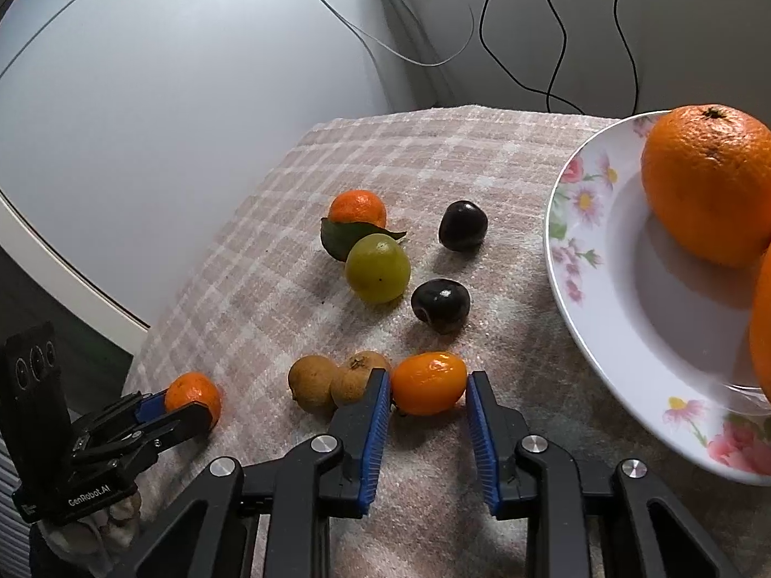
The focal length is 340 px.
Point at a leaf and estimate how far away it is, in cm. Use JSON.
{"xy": [338, 236], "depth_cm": 18.6}
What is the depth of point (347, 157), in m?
0.295
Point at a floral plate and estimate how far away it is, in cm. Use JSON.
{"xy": [657, 318], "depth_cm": 11.0}
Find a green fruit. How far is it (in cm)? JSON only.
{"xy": [378, 266], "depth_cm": 15.9}
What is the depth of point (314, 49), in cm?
38.0
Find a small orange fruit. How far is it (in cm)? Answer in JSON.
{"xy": [429, 382], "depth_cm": 11.6}
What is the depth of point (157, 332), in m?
0.281
